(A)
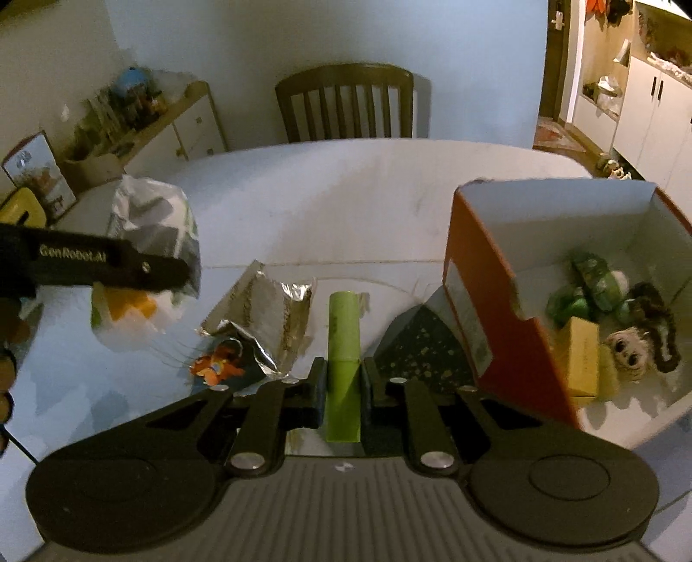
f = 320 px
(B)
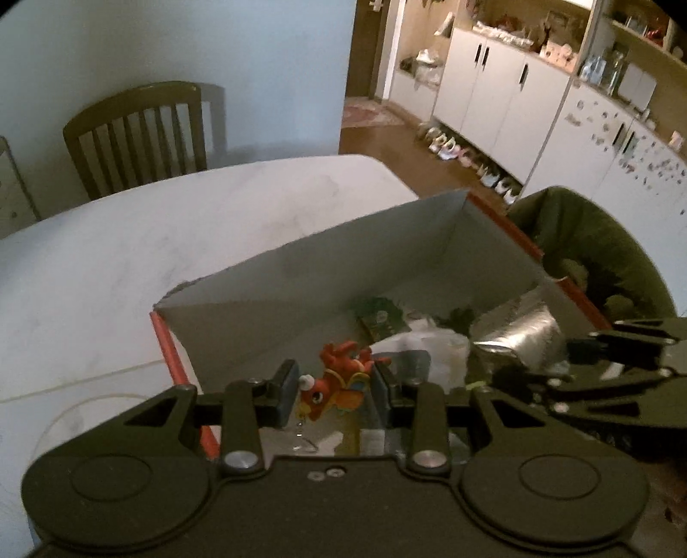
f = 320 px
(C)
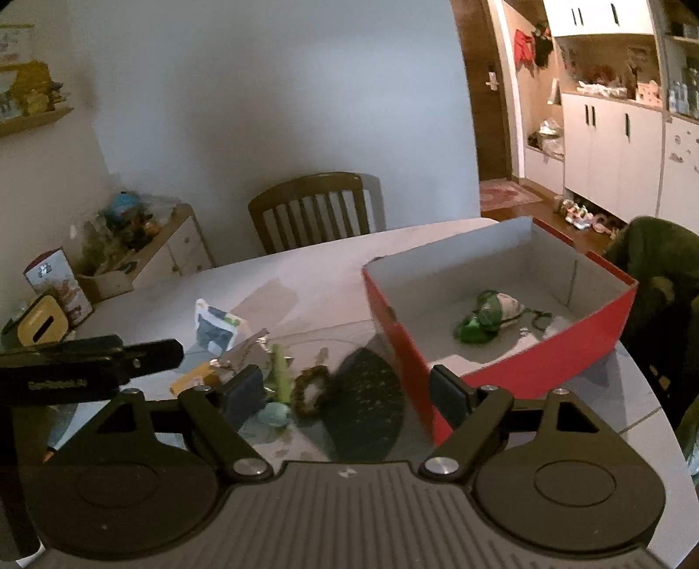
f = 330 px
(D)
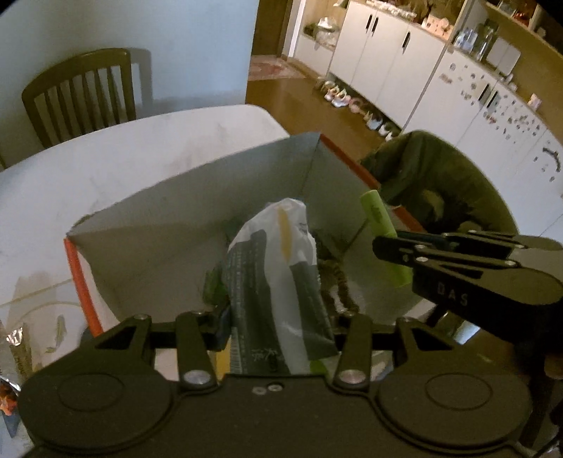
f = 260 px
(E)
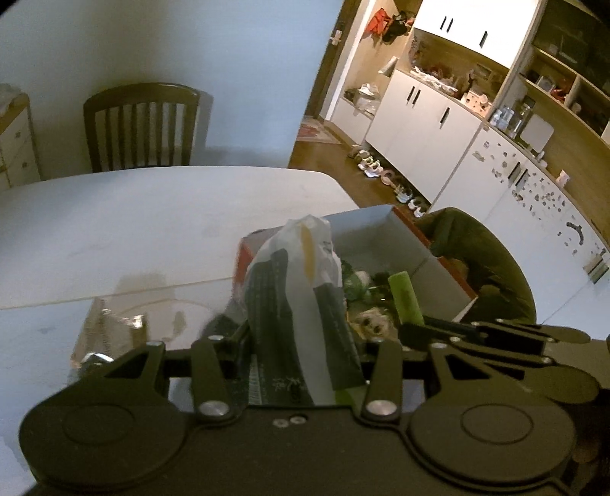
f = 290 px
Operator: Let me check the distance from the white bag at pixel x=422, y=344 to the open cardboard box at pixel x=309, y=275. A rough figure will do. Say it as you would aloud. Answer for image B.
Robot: ten centimetres
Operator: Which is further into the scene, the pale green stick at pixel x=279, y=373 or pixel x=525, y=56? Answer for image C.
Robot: pixel x=525, y=56
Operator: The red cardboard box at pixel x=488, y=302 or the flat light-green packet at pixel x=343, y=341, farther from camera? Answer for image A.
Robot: the red cardboard box
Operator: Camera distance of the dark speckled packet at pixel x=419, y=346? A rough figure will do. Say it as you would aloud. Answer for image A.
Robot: twenty-seven centimetres
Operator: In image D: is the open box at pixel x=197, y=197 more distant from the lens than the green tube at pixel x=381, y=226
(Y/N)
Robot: Y
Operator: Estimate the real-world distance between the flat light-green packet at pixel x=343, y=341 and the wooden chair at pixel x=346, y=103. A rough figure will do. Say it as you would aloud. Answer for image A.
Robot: one hundred nine centimetres
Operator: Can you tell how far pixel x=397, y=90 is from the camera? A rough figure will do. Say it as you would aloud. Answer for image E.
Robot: two hundred five centimetres
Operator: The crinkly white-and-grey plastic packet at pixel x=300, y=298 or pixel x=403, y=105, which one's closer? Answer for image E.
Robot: the crinkly white-and-grey plastic packet at pixel x=300, y=298
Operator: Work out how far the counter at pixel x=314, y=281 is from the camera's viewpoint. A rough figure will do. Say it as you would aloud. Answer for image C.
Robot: sixty-two centimetres
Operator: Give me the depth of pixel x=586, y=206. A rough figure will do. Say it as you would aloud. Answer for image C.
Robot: one hundred ninety-six centimetres
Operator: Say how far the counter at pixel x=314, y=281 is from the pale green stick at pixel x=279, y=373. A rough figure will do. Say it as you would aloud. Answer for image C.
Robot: twenty-six centimetres
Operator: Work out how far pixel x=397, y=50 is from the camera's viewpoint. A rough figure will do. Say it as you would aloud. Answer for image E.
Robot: two hundred seventeen centimetres
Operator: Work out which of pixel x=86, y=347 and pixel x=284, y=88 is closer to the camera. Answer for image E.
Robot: pixel x=86, y=347
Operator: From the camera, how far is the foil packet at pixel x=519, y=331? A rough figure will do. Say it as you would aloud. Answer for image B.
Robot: sixteen centimetres
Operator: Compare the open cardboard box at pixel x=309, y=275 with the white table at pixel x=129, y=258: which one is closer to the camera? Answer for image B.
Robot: the open cardboard box
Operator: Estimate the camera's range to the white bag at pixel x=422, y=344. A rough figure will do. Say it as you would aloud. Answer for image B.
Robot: nineteen centimetres
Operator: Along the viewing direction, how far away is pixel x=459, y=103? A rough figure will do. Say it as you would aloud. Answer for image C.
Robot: one hundred sixteen centimetres
